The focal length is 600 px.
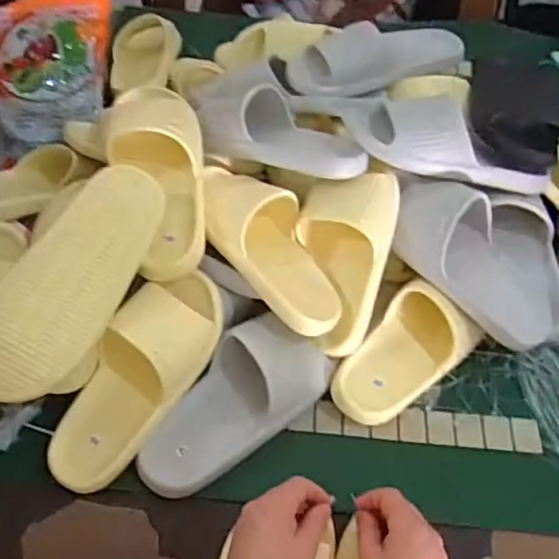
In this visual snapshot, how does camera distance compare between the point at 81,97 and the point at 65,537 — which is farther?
the point at 81,97

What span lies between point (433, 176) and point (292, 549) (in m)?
0.436

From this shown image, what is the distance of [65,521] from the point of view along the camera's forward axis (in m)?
0.582

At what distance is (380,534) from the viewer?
518mm

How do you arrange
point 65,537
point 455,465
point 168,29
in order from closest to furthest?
point 65,537 < point 455,465 < point 168,29

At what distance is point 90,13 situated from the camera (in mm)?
786

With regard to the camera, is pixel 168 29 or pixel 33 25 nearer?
pixel 33 25

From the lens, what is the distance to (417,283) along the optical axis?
698 mm

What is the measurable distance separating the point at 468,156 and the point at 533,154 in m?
0.127

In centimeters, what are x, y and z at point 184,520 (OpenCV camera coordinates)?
(-9.5, 24.1, 59.4)

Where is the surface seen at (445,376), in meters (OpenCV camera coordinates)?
(0.188, 0.110, 0.686)

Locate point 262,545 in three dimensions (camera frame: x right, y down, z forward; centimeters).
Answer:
(-1.4, 21.3, 47.4)

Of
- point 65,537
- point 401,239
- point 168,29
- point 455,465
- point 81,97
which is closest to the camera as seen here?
point 65,537

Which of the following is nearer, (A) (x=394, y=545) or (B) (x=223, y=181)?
(A) (x=394, y=545)

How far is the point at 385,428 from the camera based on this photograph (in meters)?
0.662

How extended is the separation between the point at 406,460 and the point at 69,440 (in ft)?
1.176

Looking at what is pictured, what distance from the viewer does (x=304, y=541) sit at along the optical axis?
0.490 meters

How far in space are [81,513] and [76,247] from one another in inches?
10.39

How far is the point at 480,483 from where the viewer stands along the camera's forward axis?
649 mm

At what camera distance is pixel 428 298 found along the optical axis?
0.692 meters

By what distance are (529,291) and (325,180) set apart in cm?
27.4

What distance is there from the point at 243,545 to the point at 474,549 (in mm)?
252

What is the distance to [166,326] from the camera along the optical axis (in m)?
0.595
